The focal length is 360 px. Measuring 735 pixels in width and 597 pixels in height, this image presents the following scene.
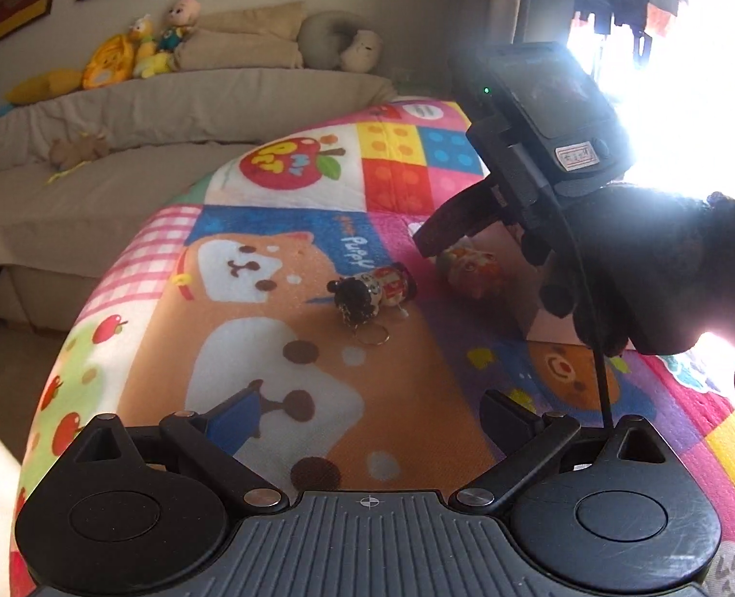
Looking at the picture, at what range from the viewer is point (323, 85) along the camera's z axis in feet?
3.49

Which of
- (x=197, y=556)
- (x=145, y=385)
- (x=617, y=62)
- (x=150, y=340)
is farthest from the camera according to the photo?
(x=617, y=62)

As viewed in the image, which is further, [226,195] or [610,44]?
[610,44]

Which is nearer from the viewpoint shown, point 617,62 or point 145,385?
point 145,385

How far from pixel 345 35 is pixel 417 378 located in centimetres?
134.2

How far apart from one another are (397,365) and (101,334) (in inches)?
8.26

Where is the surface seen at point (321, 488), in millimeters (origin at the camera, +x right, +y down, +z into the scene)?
(-21, 86, 148)

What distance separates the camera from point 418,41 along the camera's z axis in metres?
1.15

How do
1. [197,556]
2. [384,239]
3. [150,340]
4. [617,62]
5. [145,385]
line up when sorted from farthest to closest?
[617,62] → [384,239] → [150,340] → [145,385] → [197,556]

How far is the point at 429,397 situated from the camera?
0.672ft

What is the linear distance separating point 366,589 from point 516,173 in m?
0.15

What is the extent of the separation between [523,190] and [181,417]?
15.1 centimetres

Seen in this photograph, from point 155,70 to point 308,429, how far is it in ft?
4.70

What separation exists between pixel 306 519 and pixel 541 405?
197 millimetres

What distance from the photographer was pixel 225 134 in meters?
1.09

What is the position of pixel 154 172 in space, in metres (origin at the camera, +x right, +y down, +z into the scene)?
(-0.560, -0.333, 0.790)

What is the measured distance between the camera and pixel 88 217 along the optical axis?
60.0 cm

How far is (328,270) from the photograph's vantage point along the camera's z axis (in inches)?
12.30

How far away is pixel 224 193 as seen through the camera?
0.41 metres

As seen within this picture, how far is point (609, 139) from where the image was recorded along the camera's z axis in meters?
0.13

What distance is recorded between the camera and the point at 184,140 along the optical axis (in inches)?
42.39

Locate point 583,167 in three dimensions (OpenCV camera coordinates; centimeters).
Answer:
(9.3, -5.7, 12.9)
